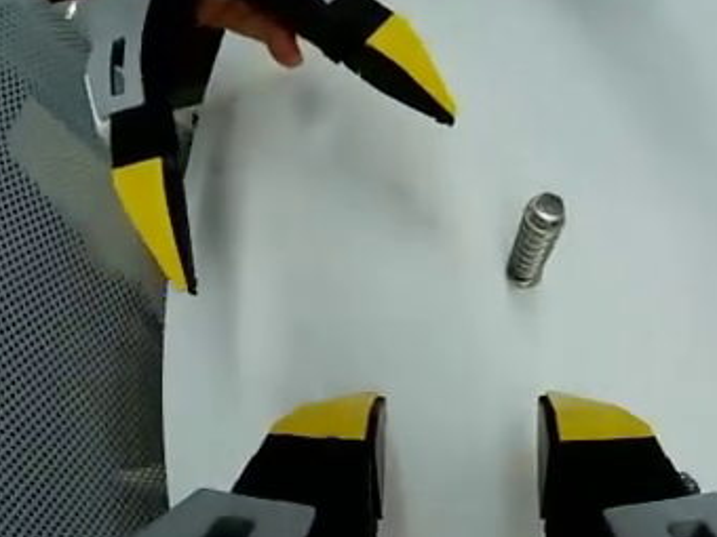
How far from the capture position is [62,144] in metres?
0.210

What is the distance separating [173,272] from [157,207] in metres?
0.023

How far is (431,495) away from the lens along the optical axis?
16.2cm

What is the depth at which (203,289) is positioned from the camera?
0.221m

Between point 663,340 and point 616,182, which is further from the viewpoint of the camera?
point 616,182

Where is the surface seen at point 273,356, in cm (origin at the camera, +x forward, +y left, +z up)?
(20.0, 4.0, -4.1)

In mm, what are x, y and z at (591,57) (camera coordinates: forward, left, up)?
(252, -158, 144)

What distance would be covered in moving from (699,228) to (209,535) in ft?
0.815

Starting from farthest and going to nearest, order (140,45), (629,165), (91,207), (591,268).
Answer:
1. (91,207)
2. (629,165)
3. (591,268)
4. (140,45)

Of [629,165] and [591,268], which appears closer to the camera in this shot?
[591,268]

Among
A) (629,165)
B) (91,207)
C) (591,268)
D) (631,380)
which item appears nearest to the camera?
(631,380)

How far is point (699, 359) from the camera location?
0.527ft

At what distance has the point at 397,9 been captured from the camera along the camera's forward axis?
0.302m

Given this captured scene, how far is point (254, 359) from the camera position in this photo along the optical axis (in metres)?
0.201

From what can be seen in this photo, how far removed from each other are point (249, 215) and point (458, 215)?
4.34 inches

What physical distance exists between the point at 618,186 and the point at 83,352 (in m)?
0.309

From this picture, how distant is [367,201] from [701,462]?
207 mm

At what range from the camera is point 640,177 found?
20.6 cm

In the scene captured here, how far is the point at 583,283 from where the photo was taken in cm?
18.9

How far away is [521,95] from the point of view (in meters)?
0.244

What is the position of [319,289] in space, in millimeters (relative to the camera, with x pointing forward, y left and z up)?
(211, 19, -10)

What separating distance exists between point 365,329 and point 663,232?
6.22 inches
